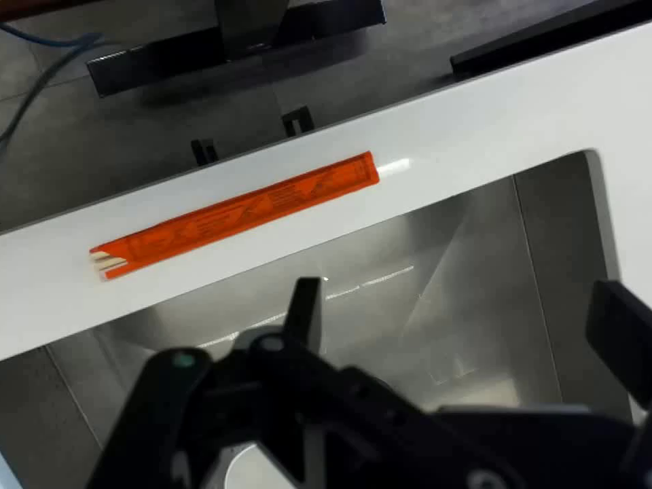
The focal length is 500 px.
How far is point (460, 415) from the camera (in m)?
0.096
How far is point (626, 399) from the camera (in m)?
0.546
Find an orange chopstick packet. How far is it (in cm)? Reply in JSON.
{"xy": [238, 217], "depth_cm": 37.7}
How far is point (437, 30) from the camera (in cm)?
125.3
